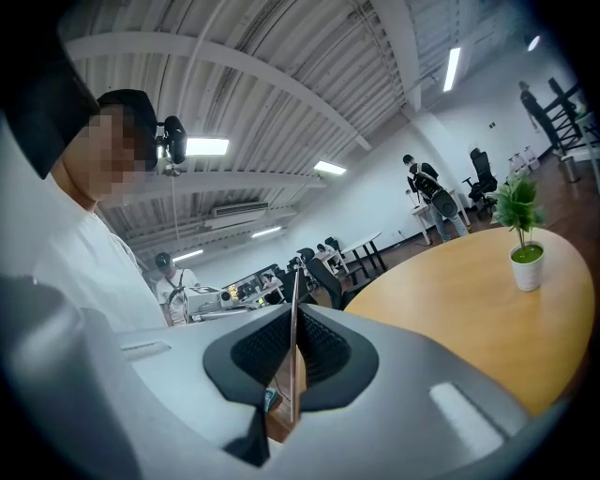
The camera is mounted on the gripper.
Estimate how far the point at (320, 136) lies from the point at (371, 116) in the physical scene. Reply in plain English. Straight-line distance, the point at (371, 116) to the point at (320, 136): 1.462 m.
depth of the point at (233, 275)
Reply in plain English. The point at (233, 275) is at a depth of 4.800 m.
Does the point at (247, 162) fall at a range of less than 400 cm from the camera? yes
